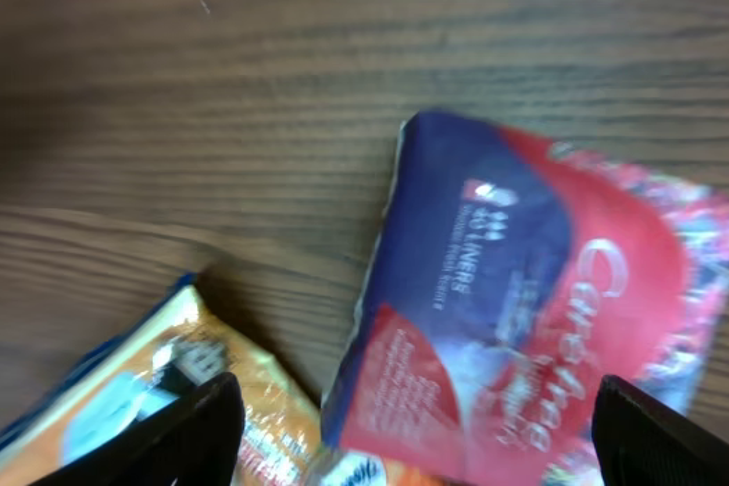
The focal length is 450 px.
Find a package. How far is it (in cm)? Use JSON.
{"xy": [556, 256], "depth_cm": 14.8}
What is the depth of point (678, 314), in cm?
14.9
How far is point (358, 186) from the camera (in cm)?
21.0
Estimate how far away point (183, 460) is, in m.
0.073
